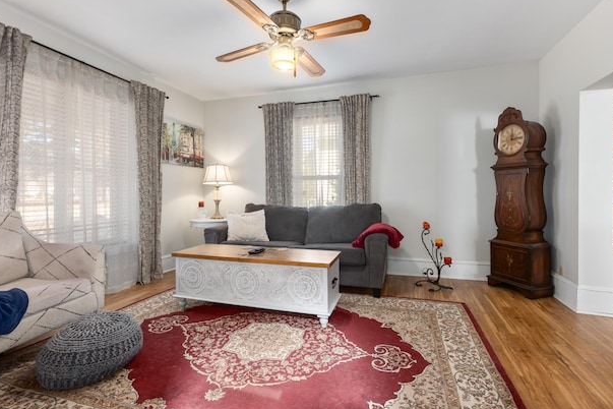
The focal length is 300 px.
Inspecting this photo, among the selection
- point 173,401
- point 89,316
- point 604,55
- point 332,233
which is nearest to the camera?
point 173,401

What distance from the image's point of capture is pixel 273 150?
4410mm

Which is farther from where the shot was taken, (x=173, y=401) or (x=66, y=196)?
(x=66, y=196)

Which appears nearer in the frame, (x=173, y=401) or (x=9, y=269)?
(x=173, y=401)

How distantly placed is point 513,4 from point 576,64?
0.93m

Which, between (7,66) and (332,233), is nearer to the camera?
(7,66)

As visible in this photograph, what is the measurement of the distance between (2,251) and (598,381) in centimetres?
387

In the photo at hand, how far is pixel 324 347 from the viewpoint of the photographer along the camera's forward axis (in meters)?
2.05

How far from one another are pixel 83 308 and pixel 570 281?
4172 millimetres

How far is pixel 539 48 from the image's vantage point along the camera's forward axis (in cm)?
317

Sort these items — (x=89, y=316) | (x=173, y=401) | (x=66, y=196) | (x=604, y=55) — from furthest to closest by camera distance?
(x=66, y=196), (x=604, y=55), (x=89, y=316), (x=173, y=401)

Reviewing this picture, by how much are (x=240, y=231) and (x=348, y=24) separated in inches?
100

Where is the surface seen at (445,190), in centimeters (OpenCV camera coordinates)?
(179, -17, 380)

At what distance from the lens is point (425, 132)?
3.88 metres

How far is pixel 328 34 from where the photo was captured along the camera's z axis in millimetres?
2205

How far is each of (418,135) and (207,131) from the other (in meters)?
3.26

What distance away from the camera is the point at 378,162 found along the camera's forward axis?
4.06 meters

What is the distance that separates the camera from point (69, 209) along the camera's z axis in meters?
2.96

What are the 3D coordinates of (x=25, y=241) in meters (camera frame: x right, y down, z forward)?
(-2.15, 0.29, 2.33)

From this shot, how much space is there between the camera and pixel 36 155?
2678 millimetres

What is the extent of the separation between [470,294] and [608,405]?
169 cm

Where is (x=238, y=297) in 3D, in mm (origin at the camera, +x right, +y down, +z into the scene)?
(-589, 808, 2601)

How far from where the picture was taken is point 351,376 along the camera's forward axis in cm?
171
